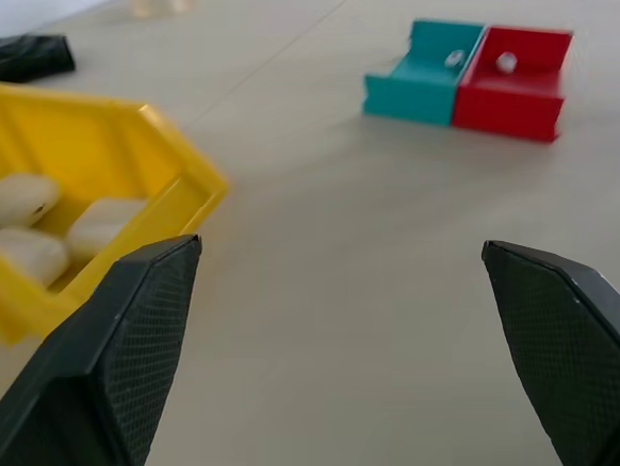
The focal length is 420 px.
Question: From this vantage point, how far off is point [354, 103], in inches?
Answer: 14.1 inches

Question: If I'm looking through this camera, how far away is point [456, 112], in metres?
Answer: 0.315 metres

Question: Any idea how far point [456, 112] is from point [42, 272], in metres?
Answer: 0.290 metres

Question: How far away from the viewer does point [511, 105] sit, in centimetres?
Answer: 29.7 centimetres

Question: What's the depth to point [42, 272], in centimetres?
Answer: 21.4 centimetres

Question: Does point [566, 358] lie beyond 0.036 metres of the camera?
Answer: yep

